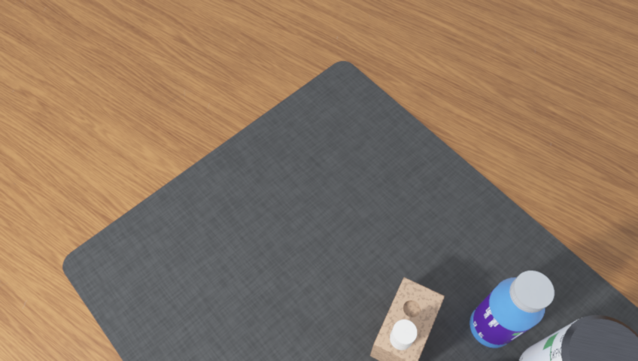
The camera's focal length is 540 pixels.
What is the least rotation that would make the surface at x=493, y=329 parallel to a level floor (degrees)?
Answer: 90
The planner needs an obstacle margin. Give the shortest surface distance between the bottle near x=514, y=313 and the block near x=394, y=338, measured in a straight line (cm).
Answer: 3.6
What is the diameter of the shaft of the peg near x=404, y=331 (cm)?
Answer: 2.0
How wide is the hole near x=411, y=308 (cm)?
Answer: 1.5
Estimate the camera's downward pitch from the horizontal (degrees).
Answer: 63
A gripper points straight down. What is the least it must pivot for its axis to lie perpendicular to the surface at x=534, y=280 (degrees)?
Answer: 0
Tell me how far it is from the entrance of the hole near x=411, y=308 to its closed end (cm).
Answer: 0.6
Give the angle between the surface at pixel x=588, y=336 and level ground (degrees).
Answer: 0
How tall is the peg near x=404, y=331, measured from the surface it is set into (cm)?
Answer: 2.8
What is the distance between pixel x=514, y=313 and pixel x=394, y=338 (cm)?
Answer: 9.9
